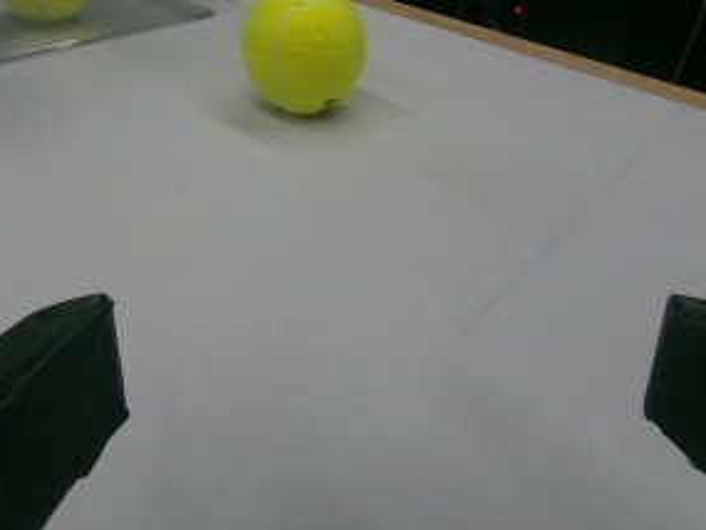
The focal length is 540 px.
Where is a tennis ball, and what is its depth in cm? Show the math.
Pixel: (305, 33)
Opposite edges: (244, 56), (365, 56)
Span in the image = 365 - 244 = 121 px
Real span ~ 6.2 cm
Depth = focal length * real span / span in the image = 540 * 6.2 / 121 = 27.7 cm
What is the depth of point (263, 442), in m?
0.149
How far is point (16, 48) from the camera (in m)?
0.342
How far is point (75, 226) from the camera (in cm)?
21.4
